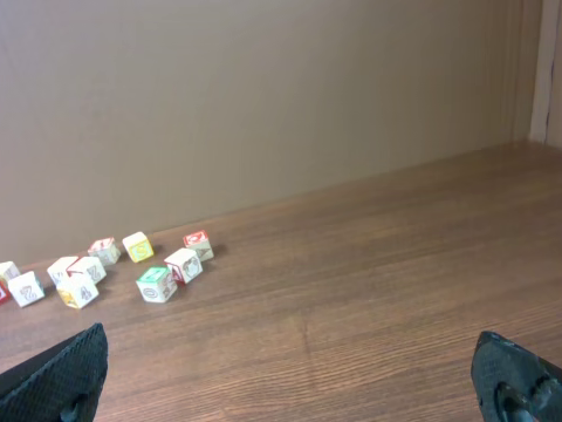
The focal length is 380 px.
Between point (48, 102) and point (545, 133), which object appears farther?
point (545, 133)

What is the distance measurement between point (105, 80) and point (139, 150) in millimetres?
105

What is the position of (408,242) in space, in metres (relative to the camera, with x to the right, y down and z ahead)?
(0.152, 0.037, 0.448)

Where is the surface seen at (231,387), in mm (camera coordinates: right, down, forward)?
(-41, 146, 314)

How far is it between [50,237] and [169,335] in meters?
0.35

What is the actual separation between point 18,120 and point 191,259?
32.3cm

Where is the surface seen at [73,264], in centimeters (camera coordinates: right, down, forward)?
(-27.8, 7.2, 51.4)

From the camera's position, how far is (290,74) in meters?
0.56

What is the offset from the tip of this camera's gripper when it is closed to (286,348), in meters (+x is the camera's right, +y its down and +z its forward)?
(0.003, 0.088, 0.244)

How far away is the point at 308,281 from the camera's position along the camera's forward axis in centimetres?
42.1

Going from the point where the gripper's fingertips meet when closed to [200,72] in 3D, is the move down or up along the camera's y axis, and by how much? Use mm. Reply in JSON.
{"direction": "up", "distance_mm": 230}

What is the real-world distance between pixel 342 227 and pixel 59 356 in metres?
0.45

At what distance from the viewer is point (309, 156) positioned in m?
0.61

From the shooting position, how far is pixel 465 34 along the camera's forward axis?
563 millimetres

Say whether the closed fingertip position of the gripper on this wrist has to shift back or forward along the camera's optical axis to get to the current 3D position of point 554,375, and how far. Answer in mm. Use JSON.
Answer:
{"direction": "back", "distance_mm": 27}

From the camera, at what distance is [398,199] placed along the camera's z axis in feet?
1.80

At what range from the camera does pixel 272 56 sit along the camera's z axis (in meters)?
0.54

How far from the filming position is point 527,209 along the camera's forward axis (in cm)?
45.7

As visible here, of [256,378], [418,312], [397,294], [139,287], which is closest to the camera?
[256,378]

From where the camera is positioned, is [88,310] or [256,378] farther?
[88,310]

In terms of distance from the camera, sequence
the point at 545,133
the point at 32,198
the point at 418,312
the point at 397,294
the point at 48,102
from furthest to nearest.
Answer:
the point at 545,133
the point at 32,198
the point at 48,102
the point at 397,294
the point at 418,312

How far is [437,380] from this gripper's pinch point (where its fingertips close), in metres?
0.24

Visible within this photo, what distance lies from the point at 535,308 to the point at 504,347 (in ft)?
0.97

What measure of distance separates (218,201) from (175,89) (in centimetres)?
18.2

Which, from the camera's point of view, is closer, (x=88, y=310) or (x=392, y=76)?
(x=88, y=310)

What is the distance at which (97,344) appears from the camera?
0.09 metres

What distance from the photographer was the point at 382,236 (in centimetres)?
47.0
